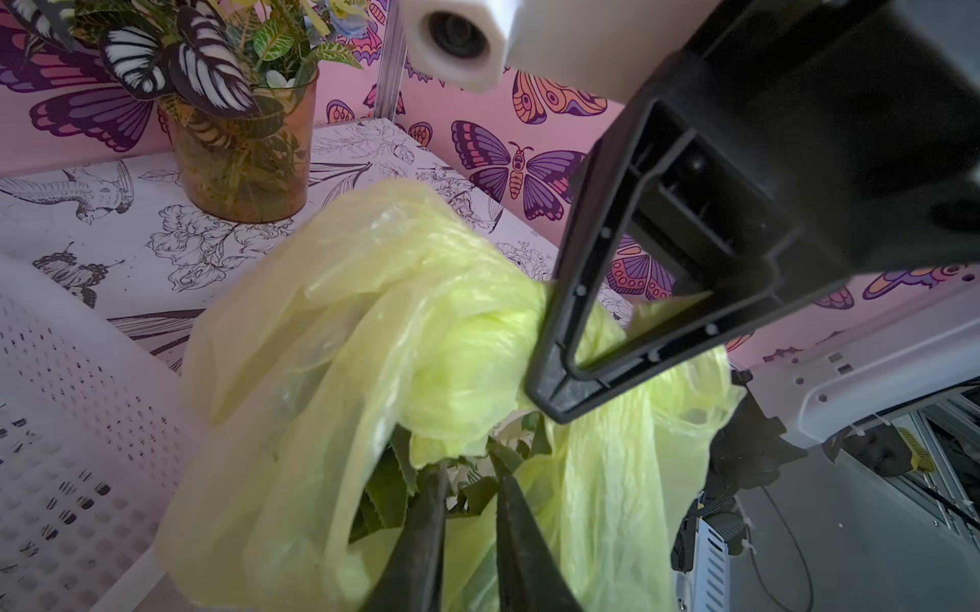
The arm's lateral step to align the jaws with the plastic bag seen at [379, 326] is 0.023 metres left.
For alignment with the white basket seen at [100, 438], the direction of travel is left.
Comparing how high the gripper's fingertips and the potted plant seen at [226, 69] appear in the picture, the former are lower.
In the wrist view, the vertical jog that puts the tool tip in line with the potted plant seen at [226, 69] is 0.115 metres up.
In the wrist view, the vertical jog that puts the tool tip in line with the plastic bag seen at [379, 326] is 0.045 metres up.
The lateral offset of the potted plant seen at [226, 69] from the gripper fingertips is 0.174 metres left.
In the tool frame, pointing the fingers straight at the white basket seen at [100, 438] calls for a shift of 0.267 metres left and 0.106 metres down.
